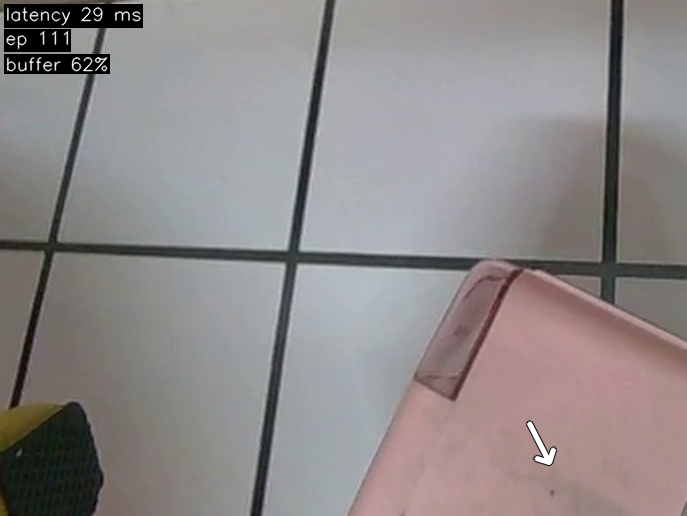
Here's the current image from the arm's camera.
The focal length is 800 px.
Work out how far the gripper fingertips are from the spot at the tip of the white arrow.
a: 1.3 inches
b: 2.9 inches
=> b
